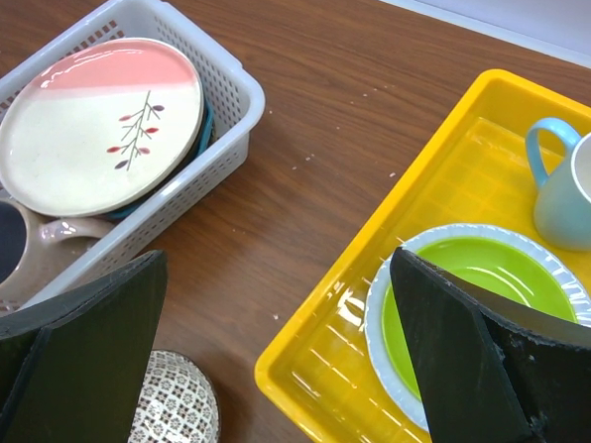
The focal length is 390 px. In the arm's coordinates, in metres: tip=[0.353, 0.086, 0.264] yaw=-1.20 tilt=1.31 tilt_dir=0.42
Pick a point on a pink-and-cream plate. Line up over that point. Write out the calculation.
Pink-and-cream plate: pixel (105, 123)
Spot straight below the gripper: (323, 335)
Error right in the image ≈ -0.197 m
Error up in the image ≈ 0.189 m
Image right, in the arm's axes = (cos(yaw), sin(yaw)) = (cos(-1.20), sin(-1.20)) = (0.362, -0.932)
Image up, in the arm's axes = (-sin(yaw), cos(yaw)) = (0.932, 0.362)
Move = error right × image right + error up × image up = -0.197 × (0.362, -0.932) + 0.189 × (0.932, 0.362) = (0.105, 0.252) m
Target = tip + move = (0.353, 0.086) + (0.105, 0.252) = (0.458, 0.338) m
Distance to move = √(0.105² + 0.252²) = 0.273 m
Lined up before the move (within 0.02 m)? 0.273 ≥ 0.02, so no
